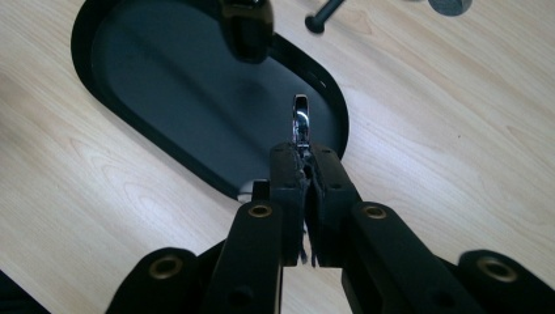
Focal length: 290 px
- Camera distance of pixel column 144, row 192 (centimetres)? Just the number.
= 28.8
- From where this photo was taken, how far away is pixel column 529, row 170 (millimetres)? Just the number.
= 291
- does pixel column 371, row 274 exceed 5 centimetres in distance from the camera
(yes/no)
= Yes
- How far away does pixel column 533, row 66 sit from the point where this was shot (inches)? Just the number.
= 12.0
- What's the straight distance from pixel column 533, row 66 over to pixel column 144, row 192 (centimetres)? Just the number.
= 43.3
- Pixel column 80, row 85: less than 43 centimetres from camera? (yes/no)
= Yes
